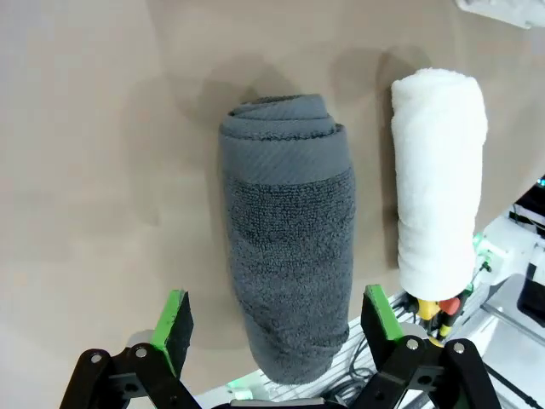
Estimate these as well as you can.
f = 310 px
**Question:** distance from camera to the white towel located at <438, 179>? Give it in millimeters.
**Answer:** 222

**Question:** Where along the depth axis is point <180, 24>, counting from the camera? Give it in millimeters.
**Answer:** 162

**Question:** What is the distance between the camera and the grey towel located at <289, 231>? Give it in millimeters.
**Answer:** 156

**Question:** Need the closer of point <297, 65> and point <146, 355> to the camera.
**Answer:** point <146, 355>

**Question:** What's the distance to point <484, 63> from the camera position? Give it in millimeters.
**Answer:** 295

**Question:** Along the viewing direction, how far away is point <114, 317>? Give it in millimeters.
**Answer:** 201

